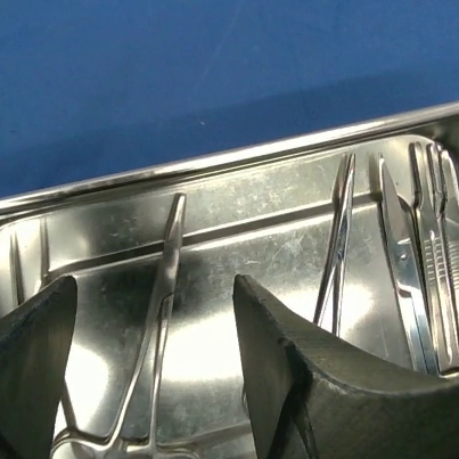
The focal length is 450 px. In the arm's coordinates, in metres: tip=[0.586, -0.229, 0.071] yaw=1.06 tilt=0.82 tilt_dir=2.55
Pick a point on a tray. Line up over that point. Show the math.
Tray: at (260, 199)
Going straight down, the gripper lands at: (151, 261)
Offset right in the image ≈ 0.049 m
Offset up in the image ≈ 0.027 m
Image right, in the arm's axes = (cos(yaw), sin(yaw)) = (cos(1.06), sin(1.06)) = (0.489, 0.872)
Image up, in the arm's axes = (-sin(yaw), cos(yaw)) = (-0.872, 0.489)
Move = offset right × image right + offset up × image up = 0.049 × (0.489, 0.872) + 0.027 × (-0.872, 0.489) = (0.000, 0.056) m
Goal = tip + move = (0.586, -0.229) + (0.000, 0.056) = (0.586, -0.173) m
Distance to move = √(0.000² + 0.056²) = 0.056 m
Lined up to begin with (within 0.02 m)? 0.056 ≥ 0.02, so no
